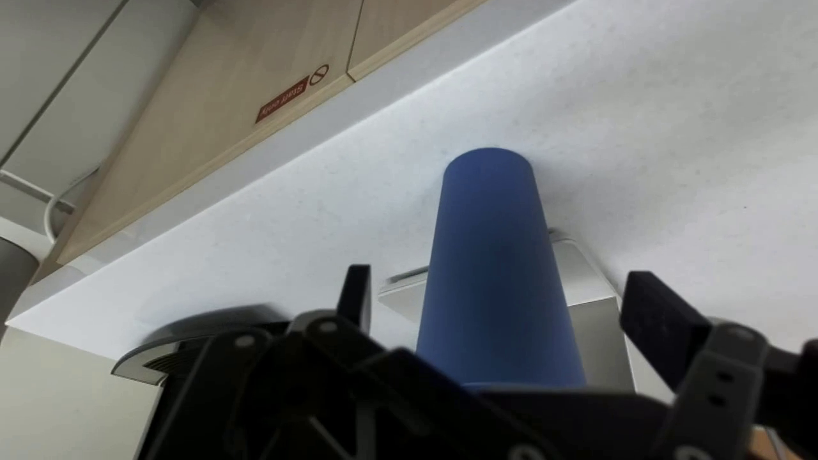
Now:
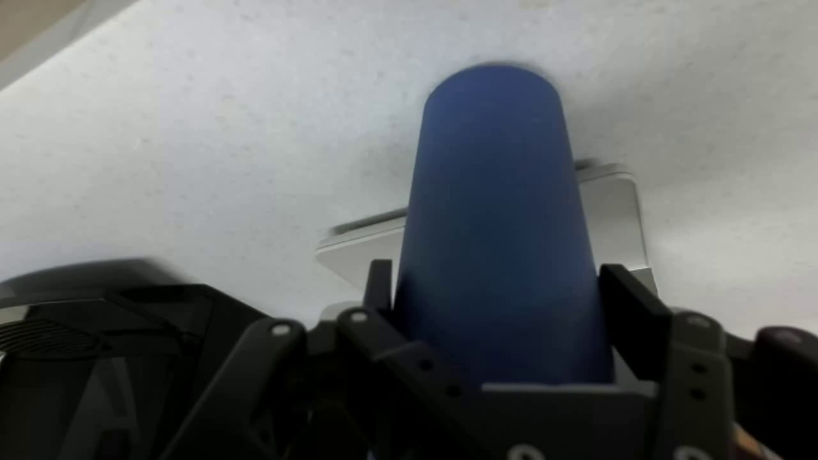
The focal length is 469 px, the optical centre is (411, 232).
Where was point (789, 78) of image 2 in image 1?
[660, 178]
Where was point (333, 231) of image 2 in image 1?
[389, 280]
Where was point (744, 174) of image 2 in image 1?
[663, 230]
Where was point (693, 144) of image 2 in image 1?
[618, 215]
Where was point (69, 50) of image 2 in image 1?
[238, 193]
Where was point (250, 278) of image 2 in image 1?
hidden
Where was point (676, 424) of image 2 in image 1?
on the gripper
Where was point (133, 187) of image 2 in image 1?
[262, 260]
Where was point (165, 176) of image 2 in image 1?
[282, 252]
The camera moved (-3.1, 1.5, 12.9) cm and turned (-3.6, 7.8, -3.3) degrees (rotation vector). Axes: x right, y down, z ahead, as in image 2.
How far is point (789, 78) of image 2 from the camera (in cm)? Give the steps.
Same point in image 1: (660, 178)
Lens distortion: small
Without the rotation = (660, 178) rotated by (3.6, -7.8, 3.3) degrees = (588, 164)
Disparity in x = 588 - 789 = -201 px
Pixels from centre = 588 - 411 = 177 px
Depth = (focal length * move right - pixels from centre * move ahead) / disparity = (469 * (-3.1) - 177 * 12.9) / (-201) = (-1453.9 - 2283.3) / (-201) = -3737.2 / (-201) = 18.6 cm
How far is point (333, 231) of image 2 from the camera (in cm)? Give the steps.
Same point in image 1: (389, 280)
Lens distortion: small
Without the rotation = (389, 280) rotated by (3.6, -7.8, 3.3) degrees = (323, 248)
Disparity in y = 248 - 231 = 17 px
Pixels from centre = 248 - 232 = 16 px
Depth = (focal length * move down - pixels from centre * move ahead) / disparity = (469 * 1.5 - 16 * 12.9) / 17 = (703.5 - 206.4) / 17 = 497.1 / 17 = 29.2 cm
